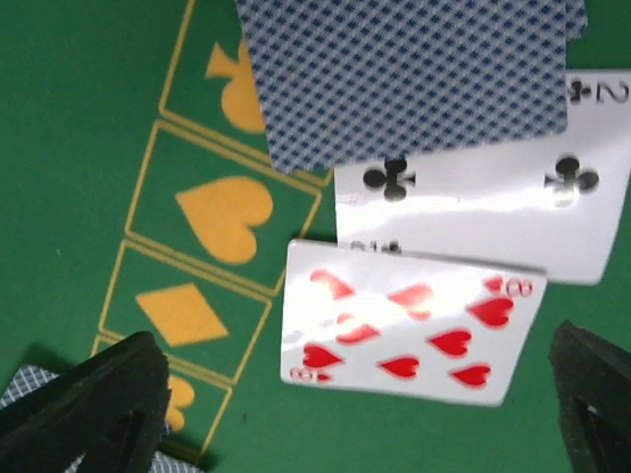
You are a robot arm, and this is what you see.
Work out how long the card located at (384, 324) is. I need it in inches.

approx. 3 in

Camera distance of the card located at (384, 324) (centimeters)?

approx. 16 cm

